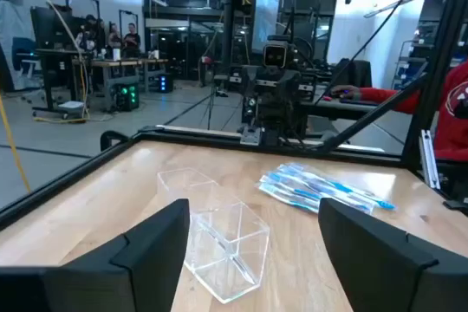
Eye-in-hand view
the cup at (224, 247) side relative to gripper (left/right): Left.
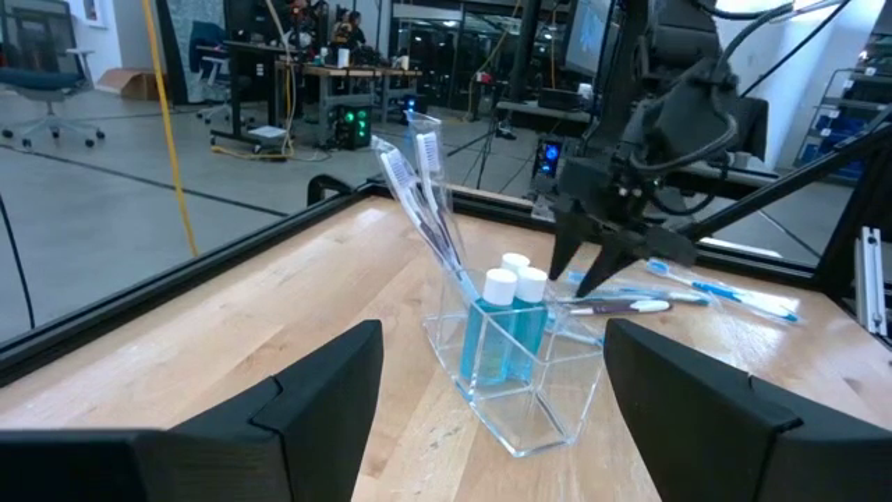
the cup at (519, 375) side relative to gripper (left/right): Right.
